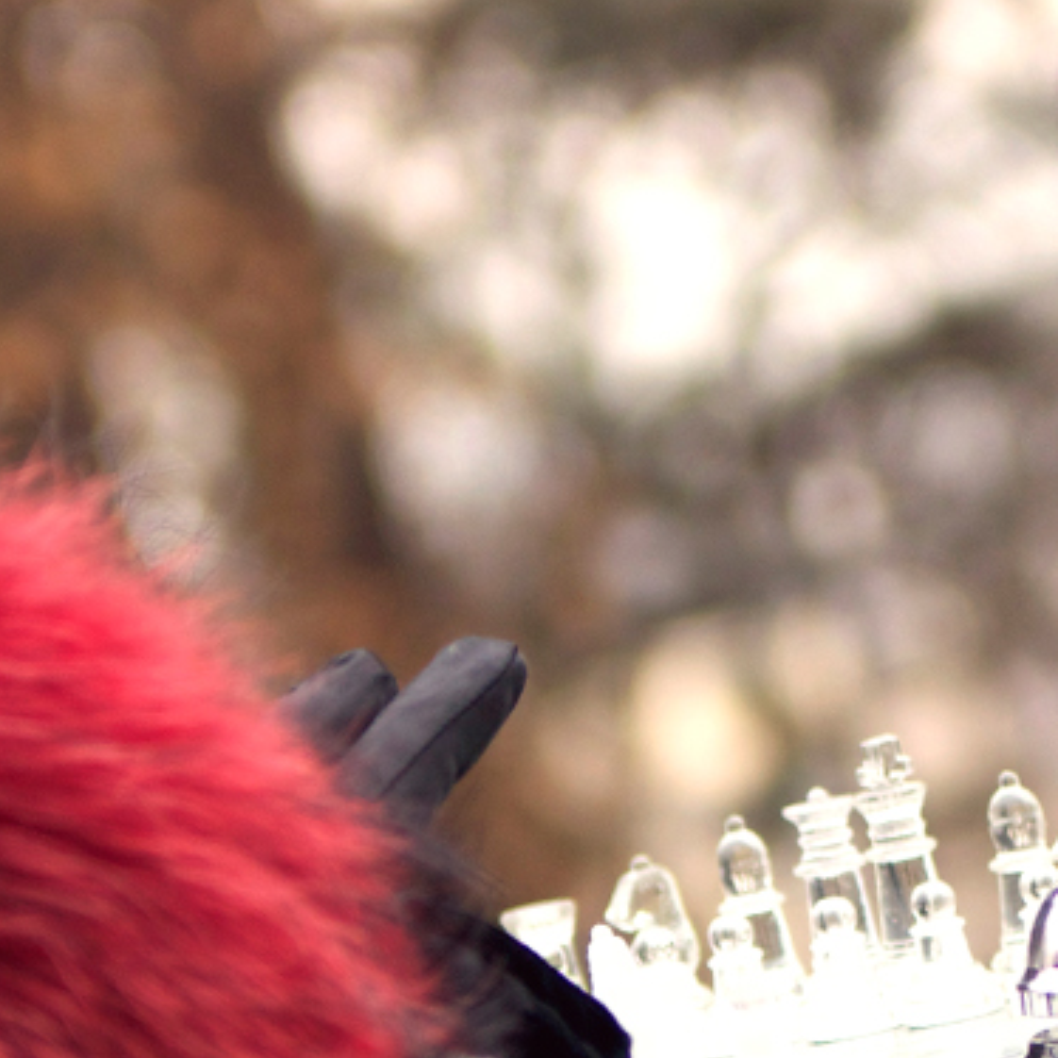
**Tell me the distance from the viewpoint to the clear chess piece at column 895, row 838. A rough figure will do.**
Roughly 1009 millimeters

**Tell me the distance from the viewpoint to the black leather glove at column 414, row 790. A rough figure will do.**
Roughly 777 millimeters

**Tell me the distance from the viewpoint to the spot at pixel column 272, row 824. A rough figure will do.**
Roughly 653 millimeters

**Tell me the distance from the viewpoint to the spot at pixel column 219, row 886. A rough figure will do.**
Roughly 632 millimeters

